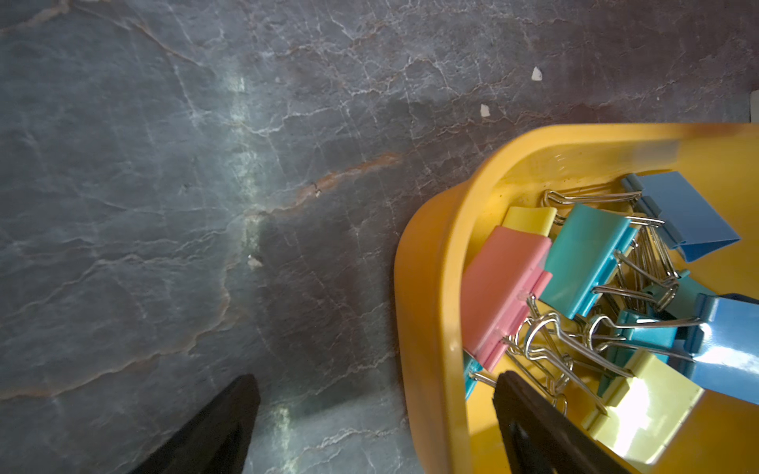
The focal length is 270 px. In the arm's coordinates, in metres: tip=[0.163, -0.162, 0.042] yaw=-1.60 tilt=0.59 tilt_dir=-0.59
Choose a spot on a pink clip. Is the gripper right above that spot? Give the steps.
Pink clip: at (504, 273)
Spot straight below the gripper: (352, 346)
Offset right in the image ~ 0.055 m
Offset up in the image ~ 0.036 m
Image right, in the arm's axes = (cos(yaw), sin(yaw)) = (cos(-1.60), sin(-1.60)) = (-0.029, -1.000)
Image up, in the arm's axes = (-sin(yaw), cos(yaw)) = (1.000, -0.029)
Move = offset right * image right + offset up * image up = 0.055 * (-0.029, -1.000) + 0.036 * (1.000, -0.029) = (0.034, -0.056) m
Target = tip + move = (0.163, -0.162) + (0.034, -0.056) = (0.197, -0.218) m
Distance to move = sqrt(0.034**2 + (-0.056)**2) = 0.066 m
Lined up (within 0.02 m)? 0.066 >= 0.02, so no
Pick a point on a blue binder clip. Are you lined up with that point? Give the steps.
Blue binder clip: at (681, 206)
Spot straight below the gripper: (352, 346)
Offset right in the image ~ 0.188 m
Offset up in the image ~ 0.068 m
Image right, in the arm's axes = (cos(yaw), sin(yaw)) = (cos(-1.60), sin(-1.60)) = (-0.029, -1.000)
Image up, in the arm's axes = (-sin(yaw), cos(yaw)) = (1.000, -0.029)
Move = offset right * image right + offset up * image up = 0.188 * (-0.029, -1.000) + 0.068 * (1.000, -0.029) = (0.063, -0.190) m
Target = tip + move = (0.163, -0.162) + (0.063, -0.190) = (0.226, -0.352) m
Distance to move = sqrt(0.063**2 + (-0.190)**2) = 0.200 m
Lined up (within 0.02 m)? 0.200 >= 0.02, so no
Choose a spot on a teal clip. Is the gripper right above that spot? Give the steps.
Teal clip: at (597, 232)
Spot straight below the gripper: (352, 346)
Offset right in the image ~ 0.112 m
Offset up in the image ~ 0.052 m
Image right, in the arm's axes = (cos(yaw), sin(yaw)) = (cos(-1.60), sin(-1.60)) = (-0.029, -1.000)
Image up, in the arm's axes = (-sin(yaw), cos(yaw)) = (1.000, -0.029)
Move = offset right * image right + offset up * image up = 0.112 * (-0.029, -1.000) + 0.052 * (1.000, -0.029) = (0.049, -0.114) m
Target = tip + move = (0.163, -0.162) + (0.049, -0.114) = (0.212, -0.276) m
Distance to move = sqrt(0.049**2 + (-0.114)**2) = 0.124 m
Lined up (within 0.02 m)? 0.124 >= 0.02, so no
